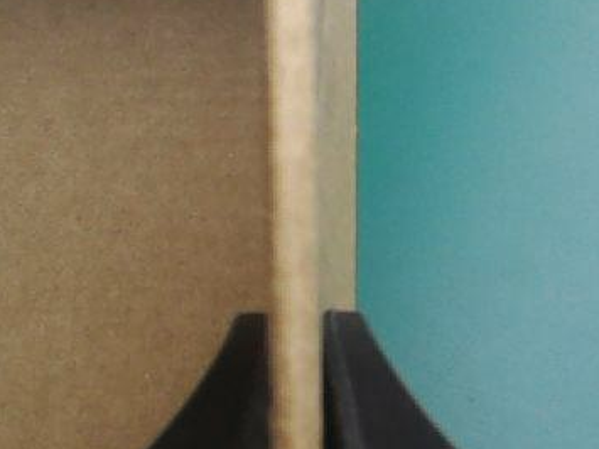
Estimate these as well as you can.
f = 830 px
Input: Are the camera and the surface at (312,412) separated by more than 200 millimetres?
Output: no
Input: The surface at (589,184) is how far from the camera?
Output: 515 millimetres
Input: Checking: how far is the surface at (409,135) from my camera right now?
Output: 554 millimetres
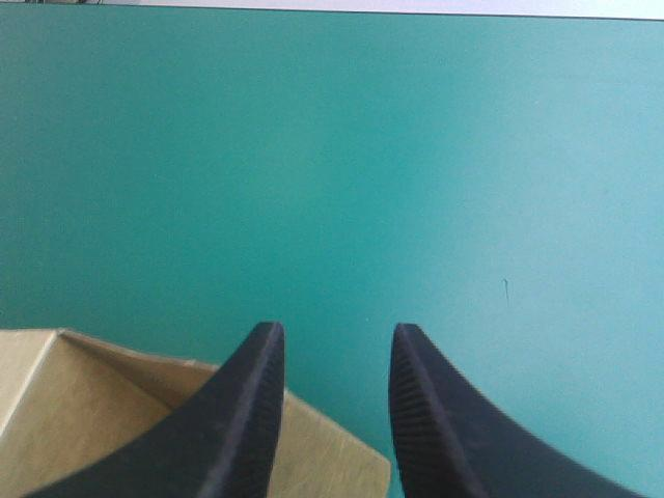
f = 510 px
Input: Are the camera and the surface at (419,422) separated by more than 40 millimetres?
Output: yes
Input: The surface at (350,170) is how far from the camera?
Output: 410 millimetres
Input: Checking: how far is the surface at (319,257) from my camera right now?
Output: 392 millimetres
